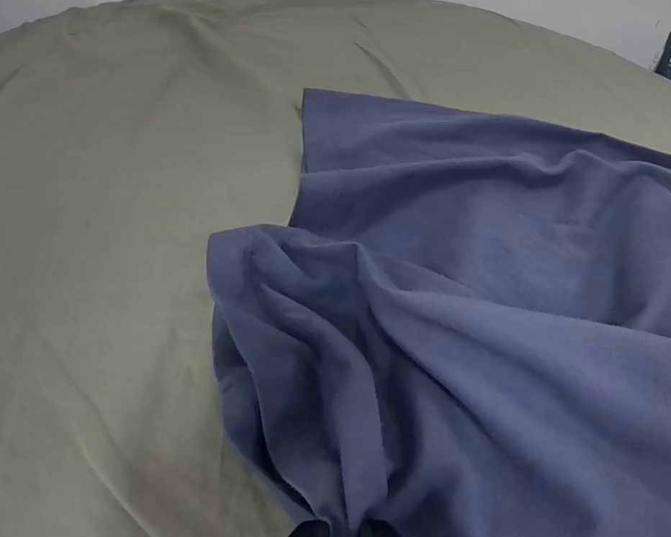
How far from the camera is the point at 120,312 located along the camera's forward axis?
0.159m

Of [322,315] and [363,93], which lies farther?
[363,93]

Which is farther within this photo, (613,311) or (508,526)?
(613,311)

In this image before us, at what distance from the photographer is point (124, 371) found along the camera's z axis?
14.2 centimetres

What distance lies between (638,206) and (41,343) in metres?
0.340

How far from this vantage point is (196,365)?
5.74 inches

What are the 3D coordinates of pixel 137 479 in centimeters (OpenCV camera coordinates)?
(-6.8, 6.9, 11.5)

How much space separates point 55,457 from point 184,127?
0.713 ft

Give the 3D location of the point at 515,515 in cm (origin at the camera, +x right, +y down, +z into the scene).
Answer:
(6.2, 8.2, 11.2)

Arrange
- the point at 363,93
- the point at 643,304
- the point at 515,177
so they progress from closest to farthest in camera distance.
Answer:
1. the point at 643,304
2. the point at 515,177
3. the point at 363,93

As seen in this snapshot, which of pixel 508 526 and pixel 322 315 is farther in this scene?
pixel 322 315

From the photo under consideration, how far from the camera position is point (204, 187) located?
215 millimetres

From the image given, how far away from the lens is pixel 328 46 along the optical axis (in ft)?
1.273

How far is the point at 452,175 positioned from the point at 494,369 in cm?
12.5

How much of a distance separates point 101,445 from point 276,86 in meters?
0.277

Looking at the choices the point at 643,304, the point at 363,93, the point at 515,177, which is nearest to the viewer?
the point at 643,304

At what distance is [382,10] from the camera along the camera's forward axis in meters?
0.558

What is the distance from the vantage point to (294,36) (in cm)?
41.0

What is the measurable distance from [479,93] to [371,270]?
0.856 ft

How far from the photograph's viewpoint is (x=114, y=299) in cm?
16.4

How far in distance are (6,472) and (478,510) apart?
17.5cm

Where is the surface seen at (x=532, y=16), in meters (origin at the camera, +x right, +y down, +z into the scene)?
(0.448, -0.616, 0.793)

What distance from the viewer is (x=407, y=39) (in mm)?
436
